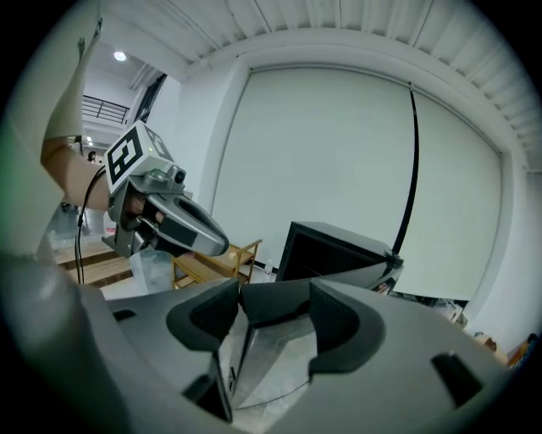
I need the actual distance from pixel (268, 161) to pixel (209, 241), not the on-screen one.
About 106.8 cm
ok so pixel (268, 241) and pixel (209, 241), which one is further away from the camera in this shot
Pixel (268, 241)
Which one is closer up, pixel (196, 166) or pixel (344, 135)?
Pixel (344, 135)
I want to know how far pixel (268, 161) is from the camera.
About 107.1 cm
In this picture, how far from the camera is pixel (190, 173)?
About 113.7 cm
